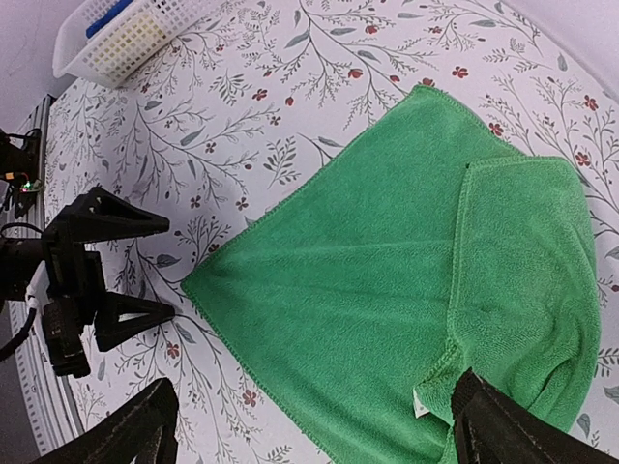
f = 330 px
1. How far is the small white label from the fingertips along the camera's axes (x right, y up, z backward)? Express x, y, z in inches as the signed offset from the fingertips to it.
[2.9, -2.8, -3.9]
